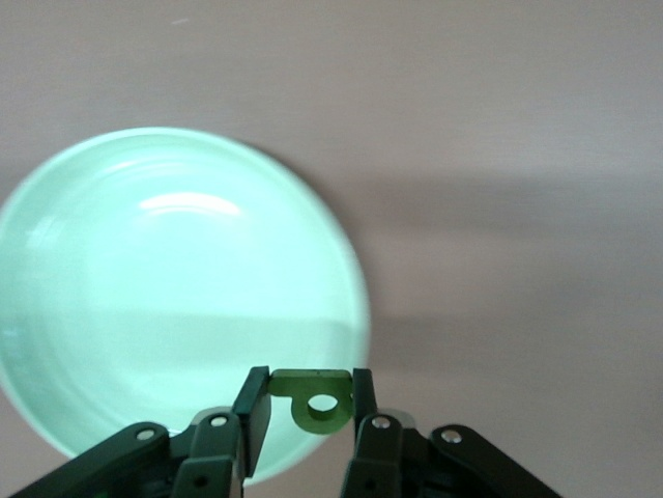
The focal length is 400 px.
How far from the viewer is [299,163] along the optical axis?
0.217m

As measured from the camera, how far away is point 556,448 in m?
0.249

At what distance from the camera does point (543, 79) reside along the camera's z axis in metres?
0.209

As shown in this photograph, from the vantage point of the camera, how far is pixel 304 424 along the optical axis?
0.503 feet

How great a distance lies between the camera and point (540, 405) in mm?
243

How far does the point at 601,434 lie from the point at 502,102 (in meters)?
0.210

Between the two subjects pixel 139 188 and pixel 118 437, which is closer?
pixel 118 437

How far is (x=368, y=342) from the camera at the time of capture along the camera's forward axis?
0.775ft

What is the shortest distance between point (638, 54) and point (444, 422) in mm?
229

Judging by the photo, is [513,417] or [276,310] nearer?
[276,310]

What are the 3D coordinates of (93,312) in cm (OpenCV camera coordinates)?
(-13.8, 3.4, 22.7)

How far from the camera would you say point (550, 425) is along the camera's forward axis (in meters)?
0.246

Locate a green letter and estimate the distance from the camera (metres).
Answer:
[295,389], 0.150 metres

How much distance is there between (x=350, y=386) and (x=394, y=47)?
0.168 meters

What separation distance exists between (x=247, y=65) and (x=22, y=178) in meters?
0.140

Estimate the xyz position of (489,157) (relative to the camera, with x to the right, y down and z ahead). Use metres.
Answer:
(0.084, -0.052, 0.216)

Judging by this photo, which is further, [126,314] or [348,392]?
[126,314]

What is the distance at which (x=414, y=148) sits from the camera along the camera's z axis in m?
0.216
